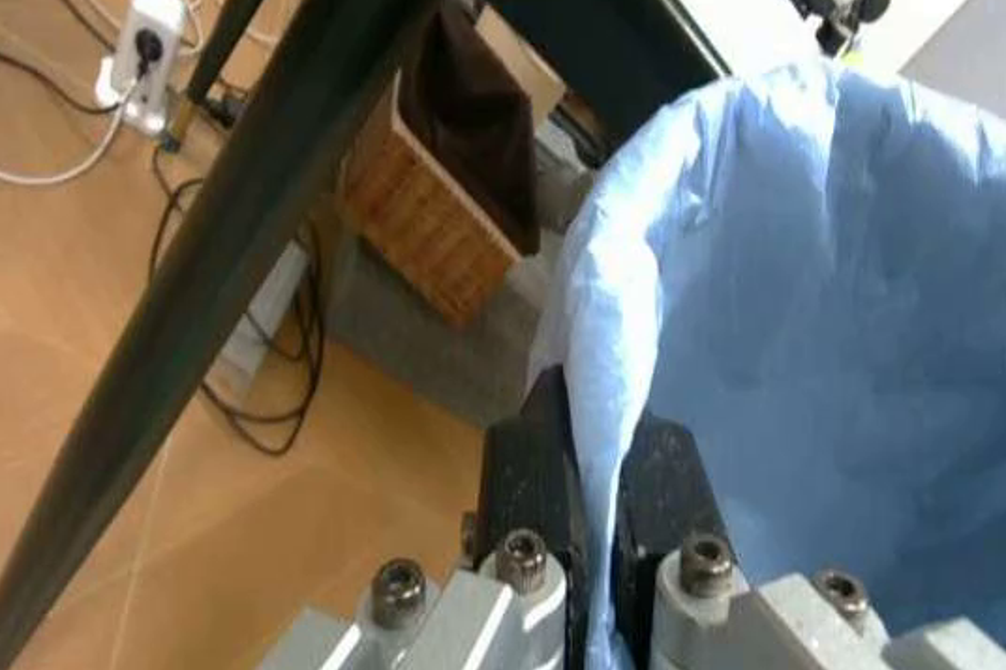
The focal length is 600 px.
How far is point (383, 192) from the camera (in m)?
1.012
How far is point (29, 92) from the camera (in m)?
0.888
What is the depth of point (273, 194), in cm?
29.4
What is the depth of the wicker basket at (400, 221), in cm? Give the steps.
Physical span: about 18.3 cm
Edges: (370, 242), (457, 183)
Apparent span = sqrt((457 - 370)^2 + (242 - 183)^2) = 105 px
Distance = focal length * physical span / apparent span = 600 * 18.3 / 105 = 104.6 cm
